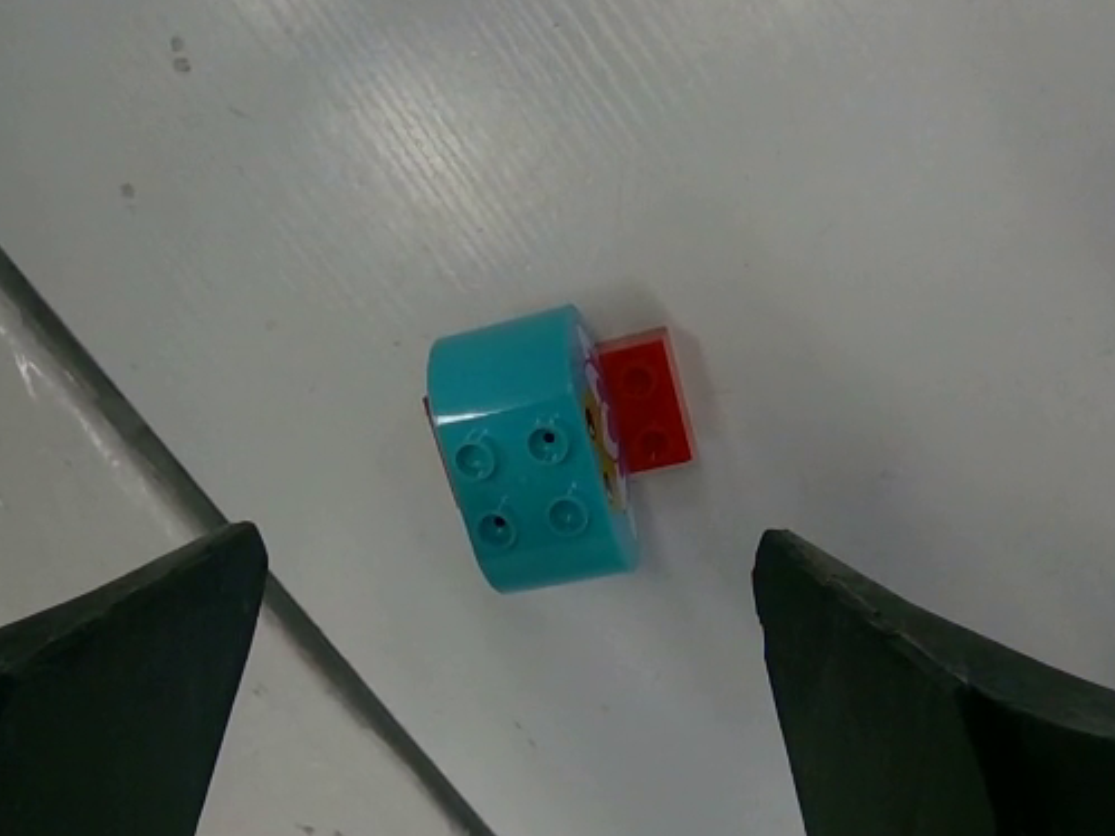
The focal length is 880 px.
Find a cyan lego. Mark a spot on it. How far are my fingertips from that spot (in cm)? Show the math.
Where the fingertips would meet: pixel (503, 547), depth: about 14.9 cm
Cyan lego: pixel (521, 410), depth: about 18.2 cm
Forward = object depth - fingertip depth = 18.2 - 14.9 = 3.3 cm
Right of the fingertips: about 0.2 cm
Down from the fingertips: about -2.4 cm
Distance = sqrt(forward^2 + right^2 + down^2) = sqrt(3.3^2 + 0.2^2 + (-2.4)^2) = 4.1 cm
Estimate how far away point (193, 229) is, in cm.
24.5
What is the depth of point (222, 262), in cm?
24.6
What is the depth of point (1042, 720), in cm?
7.0
